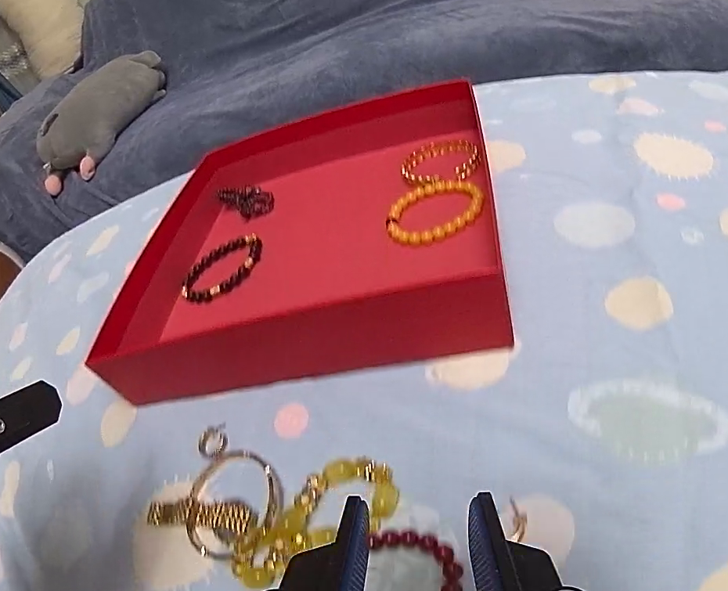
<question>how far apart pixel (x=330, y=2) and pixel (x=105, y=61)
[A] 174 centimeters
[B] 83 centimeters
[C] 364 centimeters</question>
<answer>[B] 83 centimeters</answer>
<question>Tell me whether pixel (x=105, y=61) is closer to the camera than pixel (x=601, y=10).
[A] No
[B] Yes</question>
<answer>[A] No</answer>
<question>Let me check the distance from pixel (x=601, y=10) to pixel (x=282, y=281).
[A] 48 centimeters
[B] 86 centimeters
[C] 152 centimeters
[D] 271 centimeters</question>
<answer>[B] 86 centimeters</answer>
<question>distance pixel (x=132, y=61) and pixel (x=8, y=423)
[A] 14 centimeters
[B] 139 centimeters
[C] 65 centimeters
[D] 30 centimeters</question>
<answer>[B] 139 centimeters</answer>
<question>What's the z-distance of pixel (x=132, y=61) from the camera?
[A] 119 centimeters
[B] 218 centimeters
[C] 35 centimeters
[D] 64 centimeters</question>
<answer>[A] 119 centimeters</answer>
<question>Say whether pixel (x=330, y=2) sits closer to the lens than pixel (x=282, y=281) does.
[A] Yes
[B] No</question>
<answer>[B] No</answer>
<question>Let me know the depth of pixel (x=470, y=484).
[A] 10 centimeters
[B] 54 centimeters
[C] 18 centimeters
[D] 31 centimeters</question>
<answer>[C] 18 centimeters</answer>
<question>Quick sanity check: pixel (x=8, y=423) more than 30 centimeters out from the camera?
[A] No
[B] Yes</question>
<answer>[A] No</answer>
